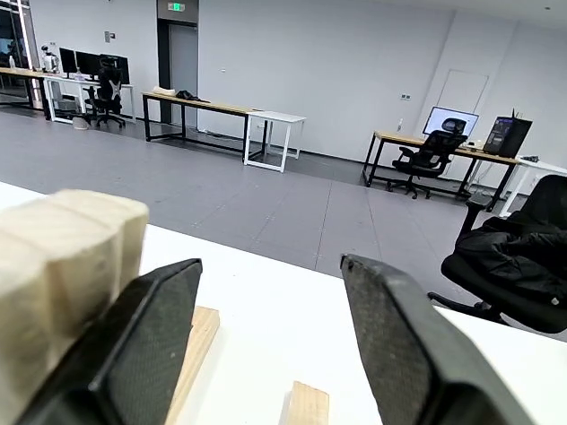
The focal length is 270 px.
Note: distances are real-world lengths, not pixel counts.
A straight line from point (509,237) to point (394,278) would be 1398 millimeters long.
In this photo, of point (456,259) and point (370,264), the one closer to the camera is point (370,264).
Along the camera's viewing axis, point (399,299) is 63 millimeters out.
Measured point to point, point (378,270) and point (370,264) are 5 millimeters apart.
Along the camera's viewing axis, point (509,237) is 1135 millimeters out.
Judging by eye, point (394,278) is 70 millimeters from the camera.
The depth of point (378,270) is 75 millimeters.
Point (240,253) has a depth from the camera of 470 millimeters.
